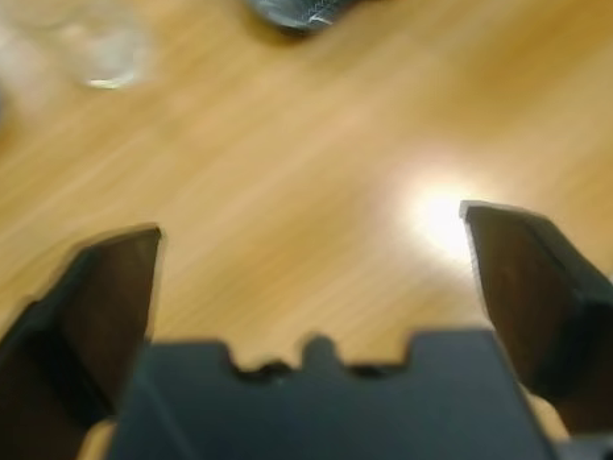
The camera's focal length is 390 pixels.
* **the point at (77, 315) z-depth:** 0.081 metres
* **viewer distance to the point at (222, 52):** 0.311 metres
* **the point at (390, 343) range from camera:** 0.295 metres
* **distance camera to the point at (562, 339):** 0.077 metres
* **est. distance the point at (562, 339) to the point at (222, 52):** 0.305 metres
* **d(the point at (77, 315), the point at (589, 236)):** 0.353 metres
